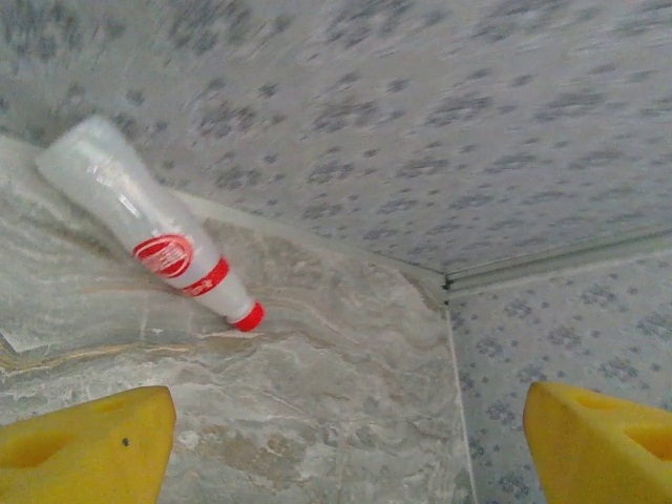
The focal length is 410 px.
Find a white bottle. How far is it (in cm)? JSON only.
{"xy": [91, 163], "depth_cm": 25.6}
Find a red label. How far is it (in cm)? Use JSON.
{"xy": [166, 254], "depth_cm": 29.6}
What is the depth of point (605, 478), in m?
0.065
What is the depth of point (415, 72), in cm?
26.9
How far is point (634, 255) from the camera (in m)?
0.637
